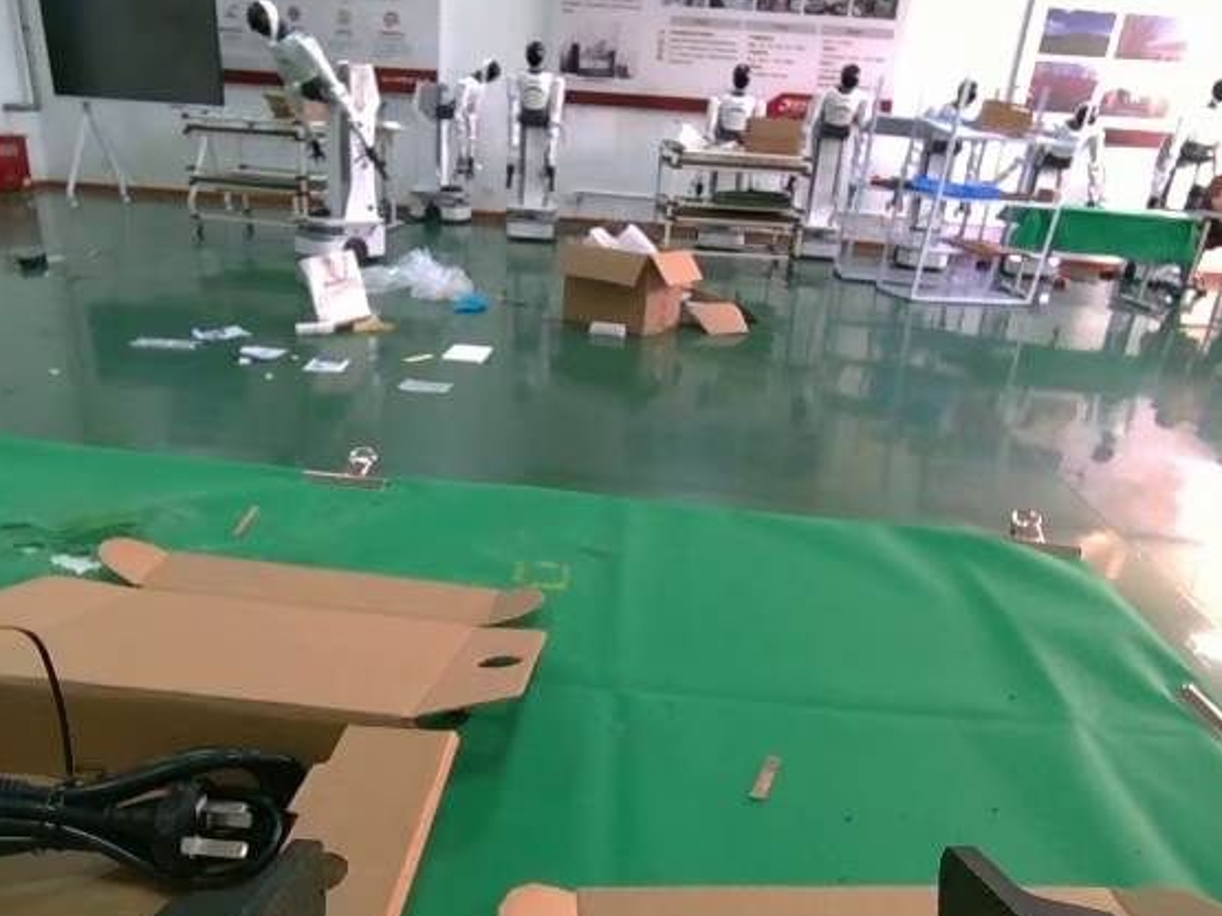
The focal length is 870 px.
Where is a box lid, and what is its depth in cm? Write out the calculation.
Location: (148, 566)
Endpoints: (100, 559), (531, 613)
Apparent size = √((531 − 100)² + (613 − 559)²) = 434 px
Physical size ≈ 29.6 cm
Distance from the camera = focal length × physical size ÷ apparent size = 870 × 29.6 ÷ 434 = 59.3 cm
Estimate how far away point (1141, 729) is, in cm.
50.4
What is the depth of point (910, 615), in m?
0.60
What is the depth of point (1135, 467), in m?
3.06
